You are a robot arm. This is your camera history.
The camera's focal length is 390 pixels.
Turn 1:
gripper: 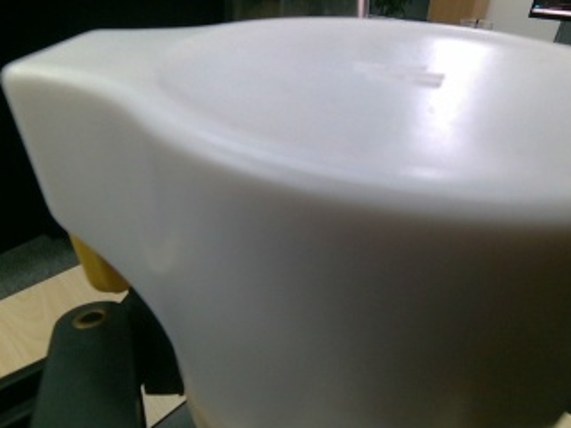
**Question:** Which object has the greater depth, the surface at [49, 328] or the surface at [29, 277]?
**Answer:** The surface at [29, 277].

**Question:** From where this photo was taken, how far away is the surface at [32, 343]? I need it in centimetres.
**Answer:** Looks like 44.0 cm.

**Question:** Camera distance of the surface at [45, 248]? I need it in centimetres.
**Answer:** Its depth is about 141.7 cm.

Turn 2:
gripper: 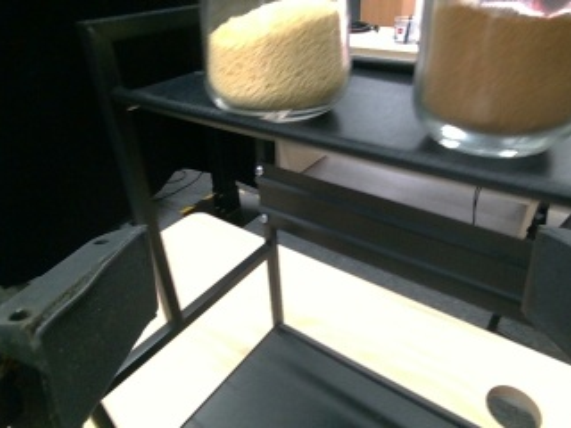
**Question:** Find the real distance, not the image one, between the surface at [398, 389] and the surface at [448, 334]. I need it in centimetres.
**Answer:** Around 10.6 cm, point to point.

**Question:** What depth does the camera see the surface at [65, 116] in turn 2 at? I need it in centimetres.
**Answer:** It's roughly 105.0 cm from the lens.

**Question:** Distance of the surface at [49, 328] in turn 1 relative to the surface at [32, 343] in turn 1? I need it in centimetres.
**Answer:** Around 2.1 cm, point to point.

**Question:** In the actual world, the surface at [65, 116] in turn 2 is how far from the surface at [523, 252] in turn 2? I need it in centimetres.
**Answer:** ~113.9 cm

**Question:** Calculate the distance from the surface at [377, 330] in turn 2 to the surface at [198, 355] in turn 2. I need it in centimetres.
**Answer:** 19.3 cm

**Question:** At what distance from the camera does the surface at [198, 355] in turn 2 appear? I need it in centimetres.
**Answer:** It's about 40.7 cm away.

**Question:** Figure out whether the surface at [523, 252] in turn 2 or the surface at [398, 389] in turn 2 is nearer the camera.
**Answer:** The surface at [523, 252] in turn 2 is closest.

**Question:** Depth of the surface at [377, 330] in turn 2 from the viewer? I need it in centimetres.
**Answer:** 42.2 cm from the camera.

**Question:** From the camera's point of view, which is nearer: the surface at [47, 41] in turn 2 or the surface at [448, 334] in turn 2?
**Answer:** That's the surface at [448, 334] in turn 2.

